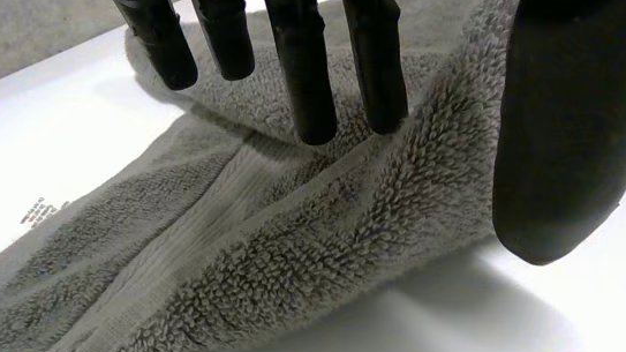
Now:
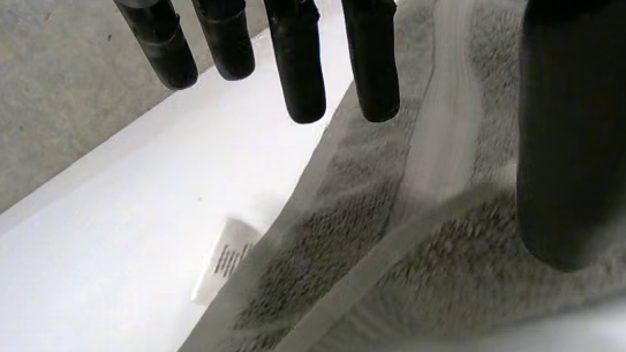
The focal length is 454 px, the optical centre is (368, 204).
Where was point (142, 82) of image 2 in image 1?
[55, 21]
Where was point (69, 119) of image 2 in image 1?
out of view
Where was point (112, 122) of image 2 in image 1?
[14, 59]
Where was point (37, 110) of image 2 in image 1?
out of view
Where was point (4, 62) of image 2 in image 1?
out of view
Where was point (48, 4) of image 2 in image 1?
out of view
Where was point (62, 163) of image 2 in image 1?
out of view
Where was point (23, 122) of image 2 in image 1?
out of view
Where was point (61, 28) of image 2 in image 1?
out of view
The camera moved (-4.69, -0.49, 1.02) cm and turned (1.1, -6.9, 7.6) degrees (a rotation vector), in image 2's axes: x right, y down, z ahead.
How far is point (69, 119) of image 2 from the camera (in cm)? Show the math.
Same point in image 1: out of view, so can't triangulate
Depth by eye ≈ 58.7 cm
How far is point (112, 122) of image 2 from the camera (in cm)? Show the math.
Same point in image 1: (14, 59)
Lens distortion: small
With the camera's turn undone = (14, 59) rotated by (-1.1, 6.9, -7.6) degrees = (82, 120)
Shift in x = 82 - 112 = -30 px
Pixels from centre = 82 - 368 = -286 px
Depth = (focal length · move right - pixels from centre · move ahead) / shift = (454 · (-4.69) - (-286) · 1.02) / (-30) = (-2129.26 - (-291.72)) / (-30) = -1837.54 / (-30) = 61.3 cm
